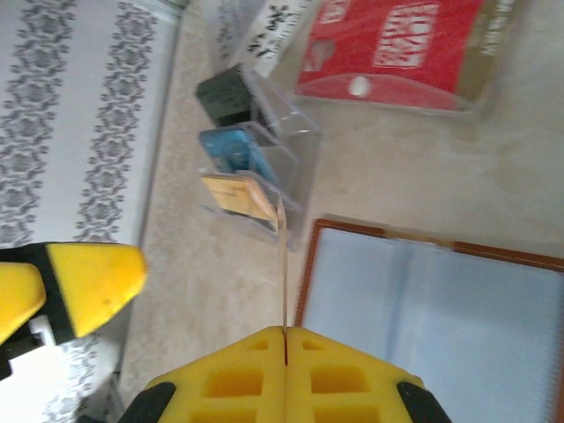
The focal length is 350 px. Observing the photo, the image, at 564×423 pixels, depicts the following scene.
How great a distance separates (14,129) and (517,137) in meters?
0.686

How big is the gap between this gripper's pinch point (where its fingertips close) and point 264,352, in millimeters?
19

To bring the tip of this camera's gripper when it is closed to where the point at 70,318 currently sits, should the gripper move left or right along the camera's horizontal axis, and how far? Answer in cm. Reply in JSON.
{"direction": "left", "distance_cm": 12.4}

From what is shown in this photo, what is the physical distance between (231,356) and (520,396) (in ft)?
0.393

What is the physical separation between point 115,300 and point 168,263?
12.19 inches

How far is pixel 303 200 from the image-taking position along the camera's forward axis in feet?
0.868

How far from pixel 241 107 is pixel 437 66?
131 mm

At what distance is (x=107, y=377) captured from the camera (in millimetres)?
657

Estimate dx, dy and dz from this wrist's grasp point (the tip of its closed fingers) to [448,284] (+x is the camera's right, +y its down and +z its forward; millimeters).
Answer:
(75, -4, 64)

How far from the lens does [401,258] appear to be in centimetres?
17.9

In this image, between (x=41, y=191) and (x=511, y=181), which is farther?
(x=41, y=191)

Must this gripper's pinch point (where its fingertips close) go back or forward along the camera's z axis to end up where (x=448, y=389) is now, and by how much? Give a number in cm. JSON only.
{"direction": "forward", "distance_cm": 5.6}

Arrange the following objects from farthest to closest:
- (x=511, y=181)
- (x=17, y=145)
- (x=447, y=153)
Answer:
(x=17, y=145) → (x=447, y=153) → (x=511, y=181)

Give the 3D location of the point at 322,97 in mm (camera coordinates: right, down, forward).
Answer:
(29, -86, 254)

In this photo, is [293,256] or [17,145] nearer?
[293,256]

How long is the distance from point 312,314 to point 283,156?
0.366 feet

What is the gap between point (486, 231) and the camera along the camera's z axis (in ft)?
0.514

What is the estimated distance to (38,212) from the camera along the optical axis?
1.914ft

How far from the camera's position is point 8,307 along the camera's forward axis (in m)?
0.114

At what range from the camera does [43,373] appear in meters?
0.596

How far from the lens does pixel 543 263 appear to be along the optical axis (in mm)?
133

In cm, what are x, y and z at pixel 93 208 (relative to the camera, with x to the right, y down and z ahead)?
(-34.6, -1.3, 63.2)

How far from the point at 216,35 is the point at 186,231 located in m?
0.240

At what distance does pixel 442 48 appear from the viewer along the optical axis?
17.9 cm

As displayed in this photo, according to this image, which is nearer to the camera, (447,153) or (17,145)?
(447,153)

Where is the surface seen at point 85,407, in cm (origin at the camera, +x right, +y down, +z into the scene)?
(-36.5, 35.7, 63.7)

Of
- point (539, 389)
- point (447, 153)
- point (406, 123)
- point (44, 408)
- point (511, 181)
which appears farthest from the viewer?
point (44, 408)
